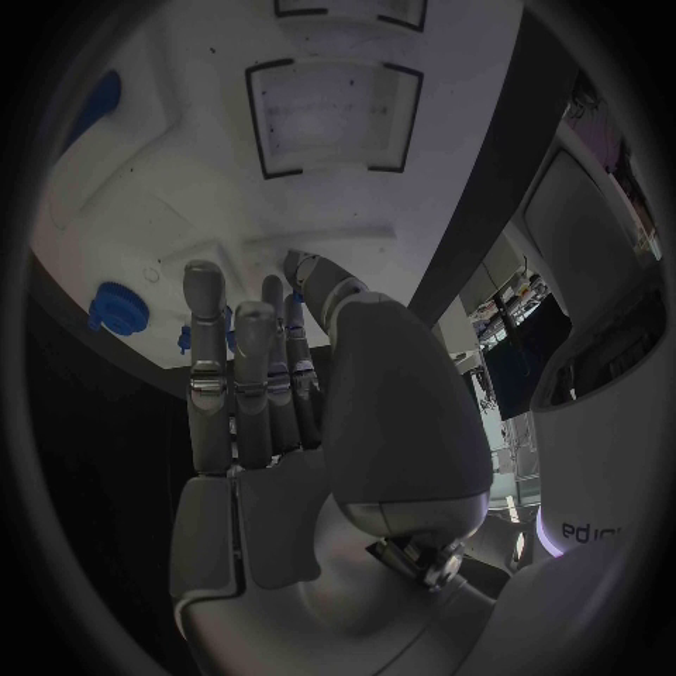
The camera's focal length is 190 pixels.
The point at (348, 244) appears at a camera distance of 4.9 inches.
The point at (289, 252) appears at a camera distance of 4.7 inches.
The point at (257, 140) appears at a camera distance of 2.2 inches.
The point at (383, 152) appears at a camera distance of 2.7 inches.
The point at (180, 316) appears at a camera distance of 6.1 inches.
